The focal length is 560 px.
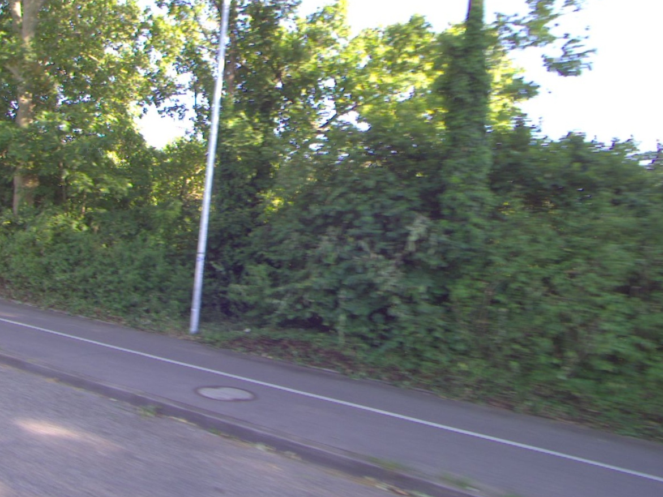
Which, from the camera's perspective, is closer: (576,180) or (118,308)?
(576,180)

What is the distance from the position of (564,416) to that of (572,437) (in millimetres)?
795

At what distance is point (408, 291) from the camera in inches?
341

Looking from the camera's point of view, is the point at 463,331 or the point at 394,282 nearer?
the point at 463,331

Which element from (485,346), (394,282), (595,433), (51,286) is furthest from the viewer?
(51,286)

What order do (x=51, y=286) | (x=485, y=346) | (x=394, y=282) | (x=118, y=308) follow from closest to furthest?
(x=485, y=346), (x=394, y=282), (x=118, y=308), (x=51, y=286)

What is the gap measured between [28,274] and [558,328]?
36.9 ft

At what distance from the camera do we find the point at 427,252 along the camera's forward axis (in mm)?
8669

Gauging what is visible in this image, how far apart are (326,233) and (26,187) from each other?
905 centimetres

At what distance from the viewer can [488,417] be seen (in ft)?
23.5

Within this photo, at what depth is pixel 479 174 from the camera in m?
8.86

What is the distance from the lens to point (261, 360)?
917 centimetres

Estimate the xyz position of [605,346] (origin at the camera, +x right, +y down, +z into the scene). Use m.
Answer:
(3.49, 1.22, 7.54)

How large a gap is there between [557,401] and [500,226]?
8.93 ft

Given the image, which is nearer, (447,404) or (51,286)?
(447,404)

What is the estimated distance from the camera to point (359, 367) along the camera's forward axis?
8.81 m

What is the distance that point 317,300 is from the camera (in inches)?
365

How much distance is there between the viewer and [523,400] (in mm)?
7798

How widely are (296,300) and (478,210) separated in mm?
3271

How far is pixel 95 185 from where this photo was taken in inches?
557

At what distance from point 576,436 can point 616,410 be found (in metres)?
0.90

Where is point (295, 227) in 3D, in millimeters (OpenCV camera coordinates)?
(-666, -353, 10204)

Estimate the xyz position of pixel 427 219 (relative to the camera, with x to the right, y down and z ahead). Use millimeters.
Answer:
(1712, -485, 10410)
